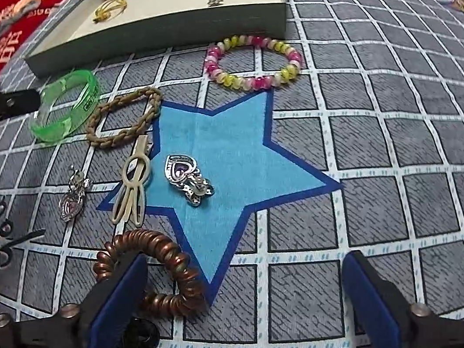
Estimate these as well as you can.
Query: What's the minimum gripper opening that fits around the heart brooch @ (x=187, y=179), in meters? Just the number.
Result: 0.017
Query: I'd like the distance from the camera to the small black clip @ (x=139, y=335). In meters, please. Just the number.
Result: 0.105
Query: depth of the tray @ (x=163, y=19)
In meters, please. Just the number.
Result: 0.188
